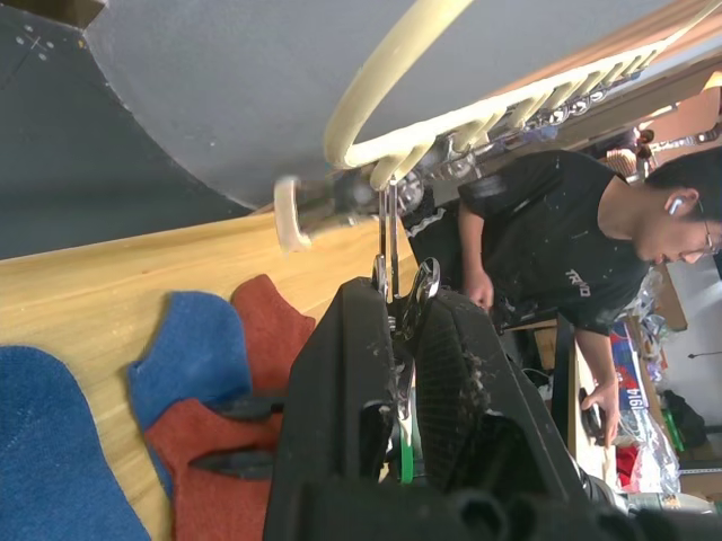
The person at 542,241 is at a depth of 973 mm.
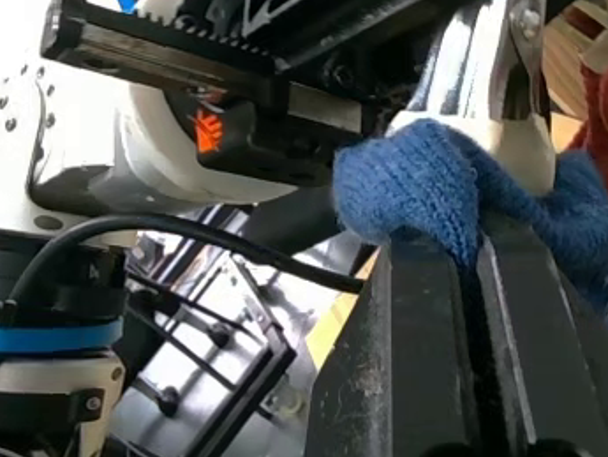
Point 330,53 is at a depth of 128 mm.
